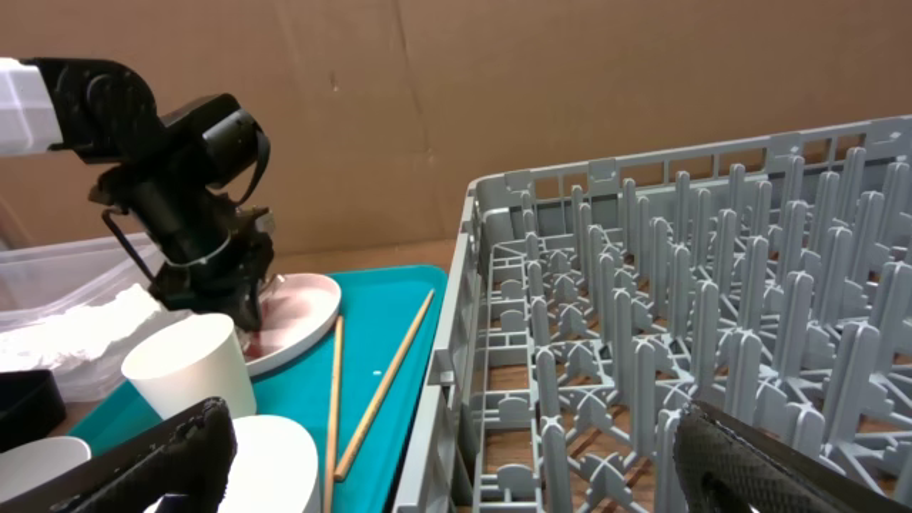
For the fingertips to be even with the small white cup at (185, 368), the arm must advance 179 mm.
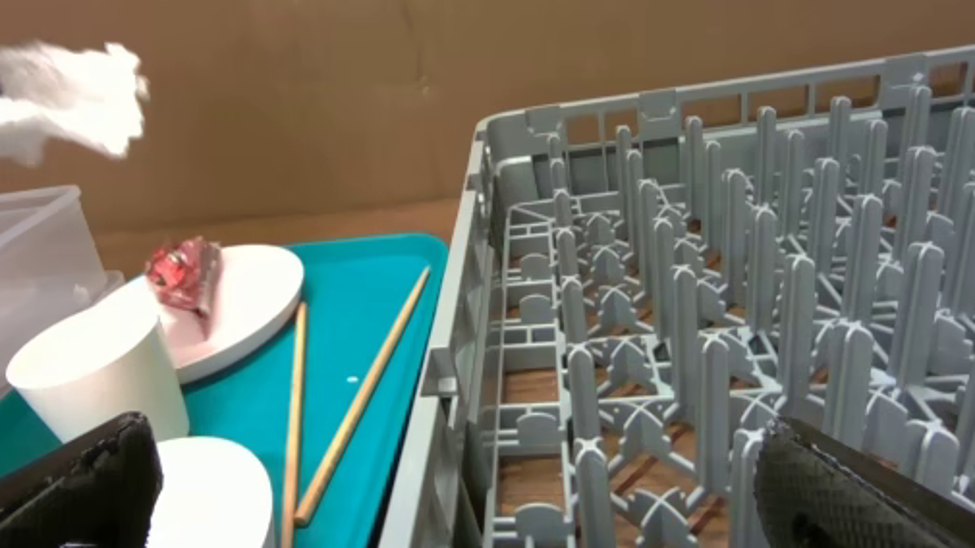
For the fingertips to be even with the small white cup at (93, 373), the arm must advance 179 mm.
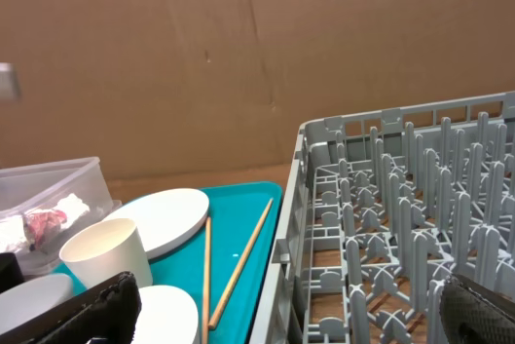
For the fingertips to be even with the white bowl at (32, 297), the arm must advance 185 mm.
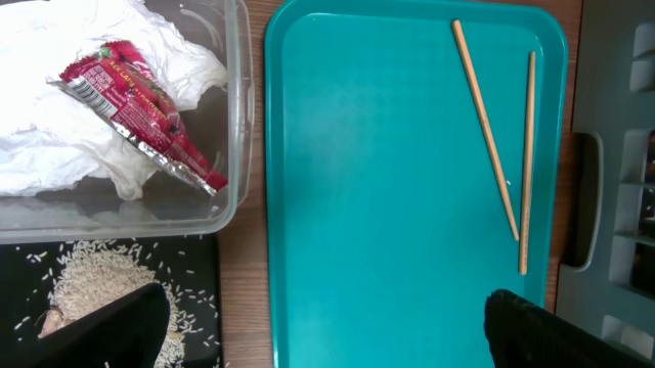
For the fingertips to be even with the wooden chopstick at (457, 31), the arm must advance 284 mm.
